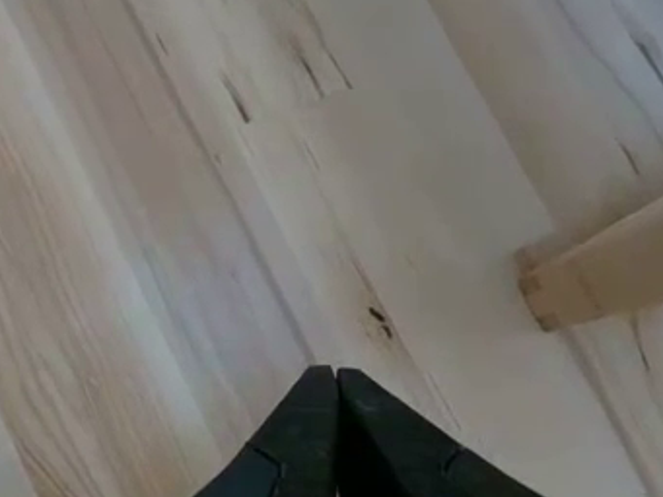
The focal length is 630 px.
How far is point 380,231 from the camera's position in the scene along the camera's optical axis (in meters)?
0.197

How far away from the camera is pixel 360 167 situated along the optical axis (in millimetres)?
203

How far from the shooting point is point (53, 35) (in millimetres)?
186

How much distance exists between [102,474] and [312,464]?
0.104m

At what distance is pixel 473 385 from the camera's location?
0.190 metres

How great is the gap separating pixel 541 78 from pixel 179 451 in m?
0.180

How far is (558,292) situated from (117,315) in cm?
13.0

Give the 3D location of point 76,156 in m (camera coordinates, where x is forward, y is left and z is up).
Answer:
(0.176, 0.073, 0.026)

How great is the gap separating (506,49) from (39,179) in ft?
0.547

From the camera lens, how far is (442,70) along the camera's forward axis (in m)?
0.225

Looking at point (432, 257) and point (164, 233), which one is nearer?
point (164, 233)

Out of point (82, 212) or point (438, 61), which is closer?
point (82, 212)

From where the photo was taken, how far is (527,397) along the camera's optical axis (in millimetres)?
195

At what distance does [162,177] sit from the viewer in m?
0.181

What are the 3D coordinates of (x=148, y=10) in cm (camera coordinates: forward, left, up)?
(19.9, 5.8, 7.5)

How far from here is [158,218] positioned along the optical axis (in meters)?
0.177

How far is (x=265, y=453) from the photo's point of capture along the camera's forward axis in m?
0.071

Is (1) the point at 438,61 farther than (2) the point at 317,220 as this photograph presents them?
Yes

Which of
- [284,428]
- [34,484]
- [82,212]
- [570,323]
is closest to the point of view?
[284,428]

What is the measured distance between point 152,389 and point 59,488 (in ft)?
0.108

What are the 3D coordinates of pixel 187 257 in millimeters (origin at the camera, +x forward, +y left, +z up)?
(176, 41, -3)

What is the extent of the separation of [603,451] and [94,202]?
17.0 cm

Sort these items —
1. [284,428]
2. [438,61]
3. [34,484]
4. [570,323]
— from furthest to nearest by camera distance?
[438,61]
[570,323]
[34,484]
[284,428]
